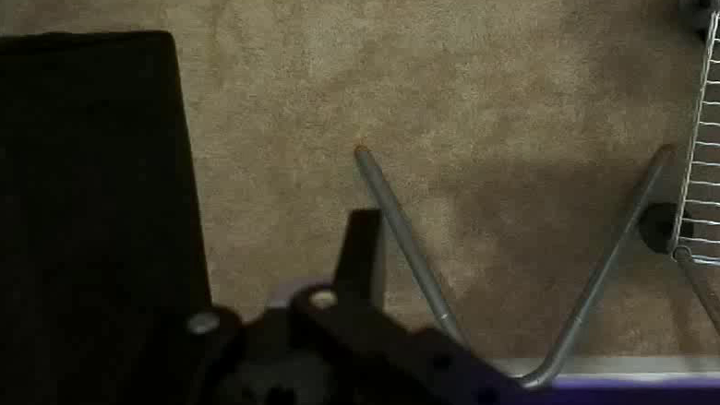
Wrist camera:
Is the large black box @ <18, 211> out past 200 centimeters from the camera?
No.
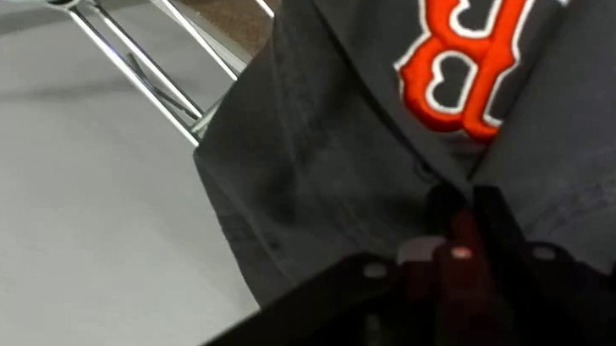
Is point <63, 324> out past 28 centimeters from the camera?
Yes.
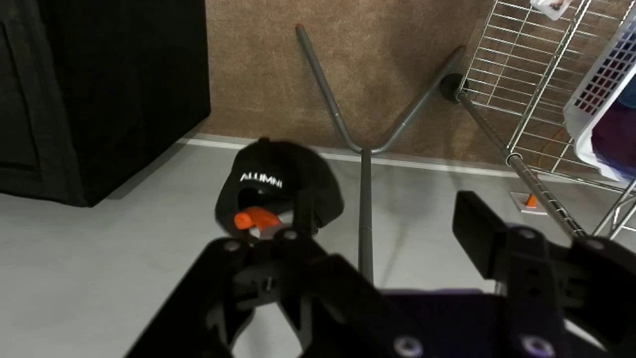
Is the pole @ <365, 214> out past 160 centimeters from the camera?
No.
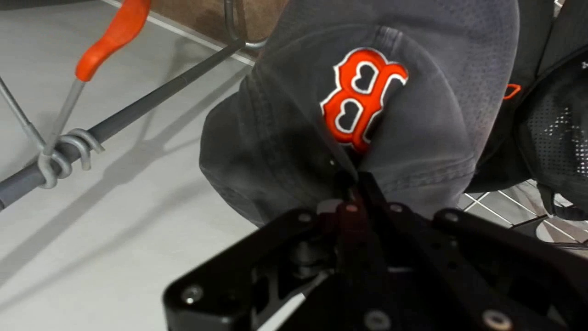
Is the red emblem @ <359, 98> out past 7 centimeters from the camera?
Yes.
